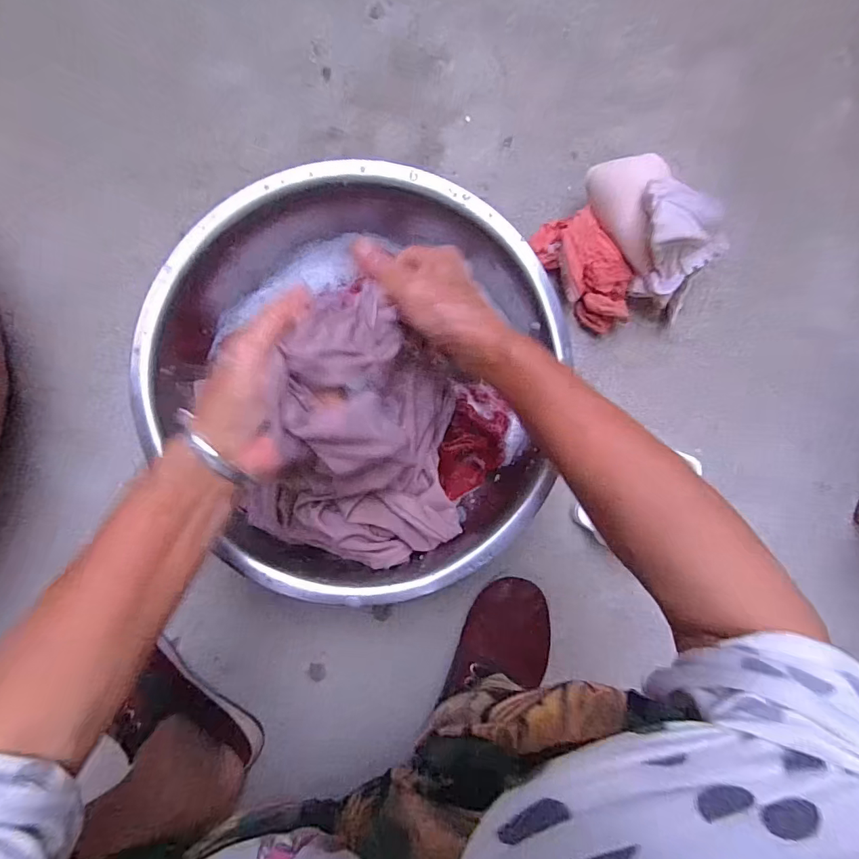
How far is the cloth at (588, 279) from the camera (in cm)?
47.2
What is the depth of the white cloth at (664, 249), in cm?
44.8
